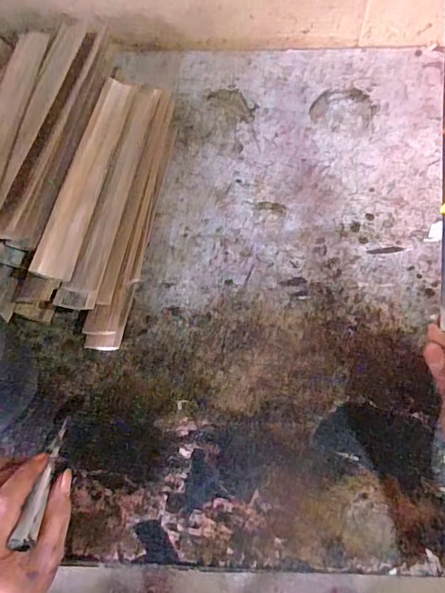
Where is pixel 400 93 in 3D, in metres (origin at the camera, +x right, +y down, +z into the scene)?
(0.270, -0.308, 0.691)

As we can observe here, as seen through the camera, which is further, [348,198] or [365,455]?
[348,198]

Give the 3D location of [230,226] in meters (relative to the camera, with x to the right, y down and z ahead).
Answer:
(0.010, -0.090, 0.589)

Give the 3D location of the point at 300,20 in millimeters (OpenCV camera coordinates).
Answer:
(123, -434, 715)

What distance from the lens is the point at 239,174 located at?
2.068 feet

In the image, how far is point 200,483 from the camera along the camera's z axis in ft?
1.418

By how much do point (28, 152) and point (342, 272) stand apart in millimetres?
396

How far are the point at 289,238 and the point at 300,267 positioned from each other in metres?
0.045

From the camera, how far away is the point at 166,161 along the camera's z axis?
2.045ft

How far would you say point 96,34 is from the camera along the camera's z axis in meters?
0.633

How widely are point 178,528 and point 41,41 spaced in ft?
2.125

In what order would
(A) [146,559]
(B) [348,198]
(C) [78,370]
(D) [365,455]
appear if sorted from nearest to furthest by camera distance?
(A) [146,559], (D) [365,455], (C) [78,370], (B) [348,198]

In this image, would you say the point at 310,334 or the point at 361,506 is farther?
the point at 310,334

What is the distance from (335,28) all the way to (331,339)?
1.717 feet

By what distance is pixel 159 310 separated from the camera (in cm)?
52.7

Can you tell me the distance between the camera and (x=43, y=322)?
51.1cm

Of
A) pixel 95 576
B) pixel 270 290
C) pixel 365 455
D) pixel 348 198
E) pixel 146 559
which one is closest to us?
pixel 146 559

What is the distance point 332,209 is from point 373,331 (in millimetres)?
175

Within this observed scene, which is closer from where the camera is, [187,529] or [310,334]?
[187,529]

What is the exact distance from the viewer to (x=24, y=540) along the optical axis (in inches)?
13.53

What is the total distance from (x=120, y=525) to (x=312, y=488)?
0.588 ft

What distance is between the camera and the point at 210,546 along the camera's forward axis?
0.405 m

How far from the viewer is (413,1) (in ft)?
2.257
